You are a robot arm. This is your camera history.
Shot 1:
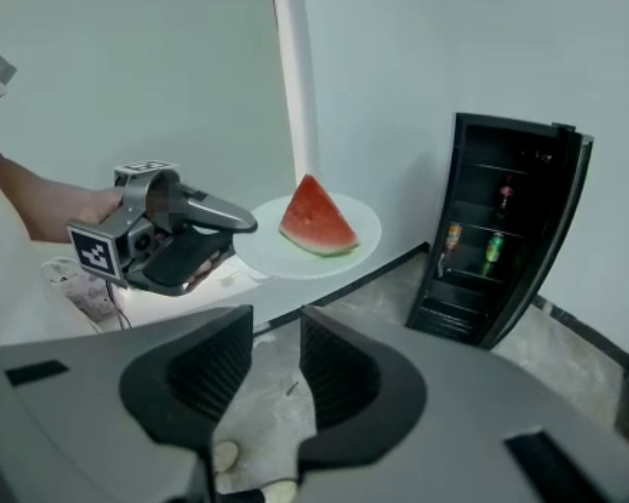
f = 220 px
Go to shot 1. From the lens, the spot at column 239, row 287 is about 93 cm away.
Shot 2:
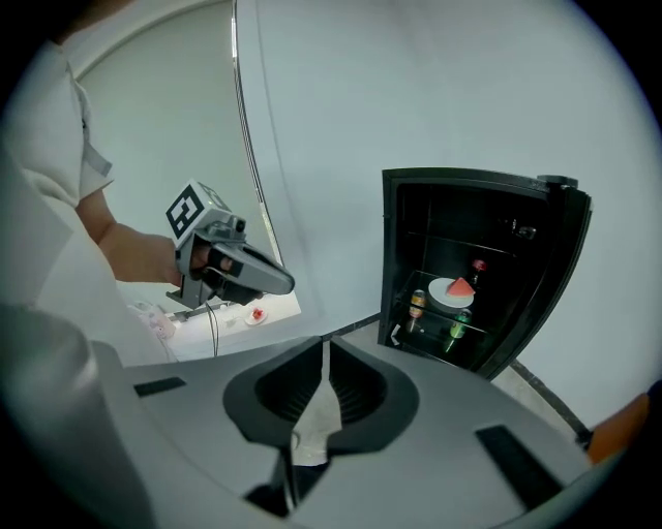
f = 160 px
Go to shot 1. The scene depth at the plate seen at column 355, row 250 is 19 cm.
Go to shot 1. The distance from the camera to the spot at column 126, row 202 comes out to 15 cm.
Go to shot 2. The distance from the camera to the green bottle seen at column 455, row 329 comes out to 49 cm.
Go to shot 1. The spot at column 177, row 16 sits 36 cm from the camera.
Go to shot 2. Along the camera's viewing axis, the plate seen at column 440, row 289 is 46 cm out.
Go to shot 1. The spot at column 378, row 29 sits 61 cm from the camera.
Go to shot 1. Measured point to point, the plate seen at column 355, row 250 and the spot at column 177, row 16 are 93 cm apart.
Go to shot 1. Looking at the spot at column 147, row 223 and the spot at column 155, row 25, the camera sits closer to the spot at column 147, row 223.
